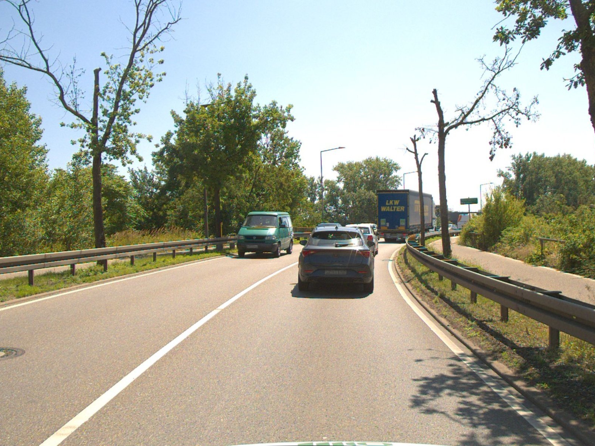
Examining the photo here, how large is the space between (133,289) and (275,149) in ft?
119

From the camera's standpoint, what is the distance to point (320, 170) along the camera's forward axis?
201 feet

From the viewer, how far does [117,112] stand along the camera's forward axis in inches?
716

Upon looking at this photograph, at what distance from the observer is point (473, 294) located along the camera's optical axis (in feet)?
36.0

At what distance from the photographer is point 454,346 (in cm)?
761

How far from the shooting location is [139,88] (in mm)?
19166

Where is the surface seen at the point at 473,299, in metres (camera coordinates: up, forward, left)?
(-1.33, 10.91, -3.22)

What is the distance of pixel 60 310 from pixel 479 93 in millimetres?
12258

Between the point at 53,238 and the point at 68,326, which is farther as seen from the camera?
the point at 53,238

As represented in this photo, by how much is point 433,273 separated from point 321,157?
151 feet

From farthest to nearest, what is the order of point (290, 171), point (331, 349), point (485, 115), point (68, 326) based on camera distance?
point (290, 171) → point (485, 115) → point (68, 326) → point (331, 349)

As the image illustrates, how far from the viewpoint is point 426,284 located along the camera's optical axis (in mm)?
13717

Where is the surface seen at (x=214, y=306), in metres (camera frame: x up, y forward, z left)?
(-1.47, 11.23, 1.55)

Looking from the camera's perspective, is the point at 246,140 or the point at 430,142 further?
the point at 246,140

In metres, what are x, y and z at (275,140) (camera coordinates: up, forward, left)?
(7.10, 54.04, 1.94)

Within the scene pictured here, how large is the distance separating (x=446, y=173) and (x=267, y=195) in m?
39.2

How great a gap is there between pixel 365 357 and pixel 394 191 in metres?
40.5

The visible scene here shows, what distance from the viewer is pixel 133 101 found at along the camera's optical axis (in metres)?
19.2

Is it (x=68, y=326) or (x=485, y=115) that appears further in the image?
(x=485, y=115)

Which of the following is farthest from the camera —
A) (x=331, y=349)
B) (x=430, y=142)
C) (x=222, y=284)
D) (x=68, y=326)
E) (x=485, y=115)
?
(x=430, y=142)

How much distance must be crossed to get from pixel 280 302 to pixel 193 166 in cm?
2037

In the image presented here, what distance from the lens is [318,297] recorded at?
41.7 ft

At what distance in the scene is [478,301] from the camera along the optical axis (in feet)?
35.7
